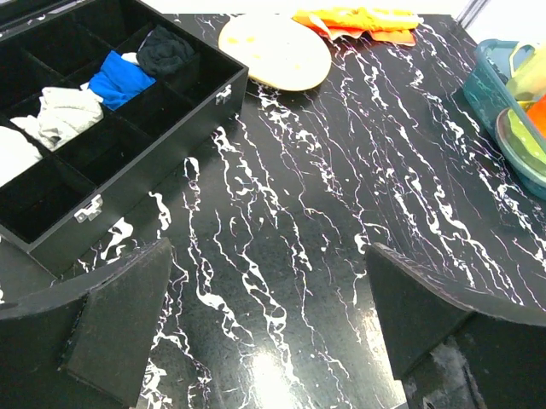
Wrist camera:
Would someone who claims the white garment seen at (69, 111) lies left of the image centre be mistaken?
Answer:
No
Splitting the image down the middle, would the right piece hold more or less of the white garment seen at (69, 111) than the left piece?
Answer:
Less
